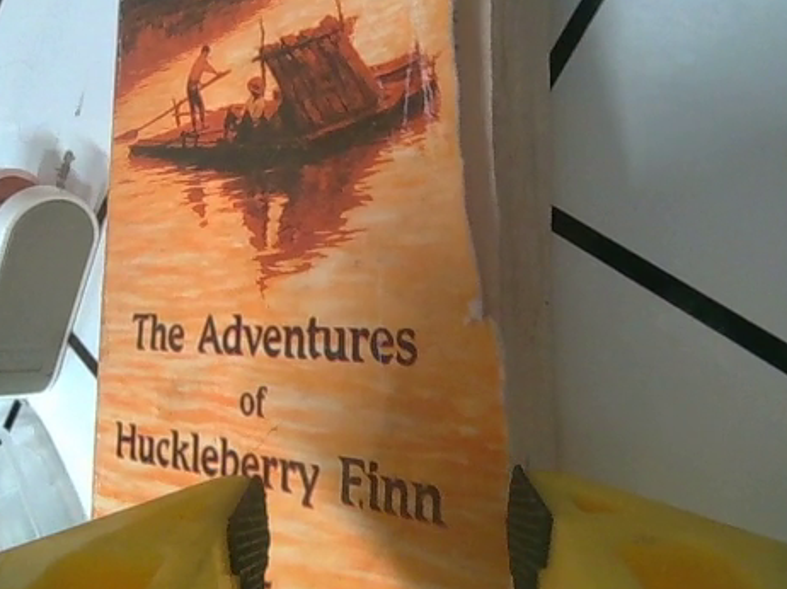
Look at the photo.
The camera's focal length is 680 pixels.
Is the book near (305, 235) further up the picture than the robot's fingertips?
yes
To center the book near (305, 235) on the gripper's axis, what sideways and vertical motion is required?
left 15 mm, then up 21 mm
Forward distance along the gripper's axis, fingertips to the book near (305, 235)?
around 45 mm
